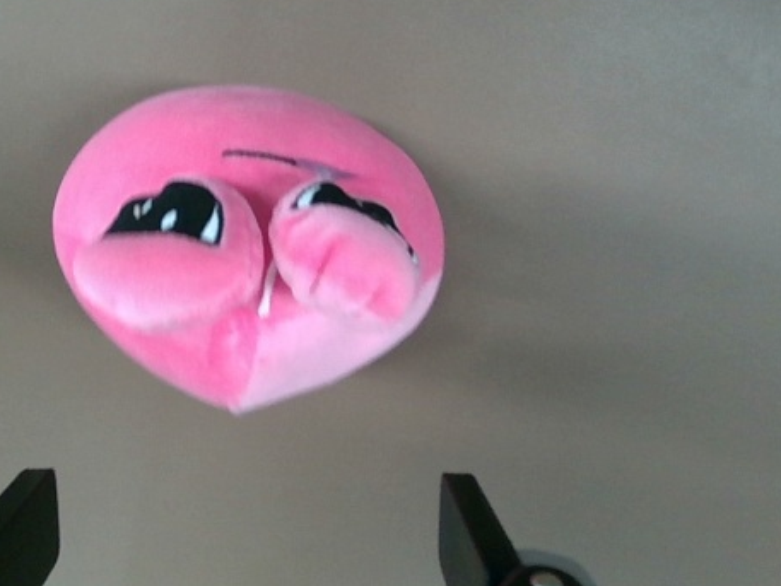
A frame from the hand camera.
Check whether the toy seen at [248, 238] sits less than 0.04 m away from the jaw tips. Yes or no? Answer: No.
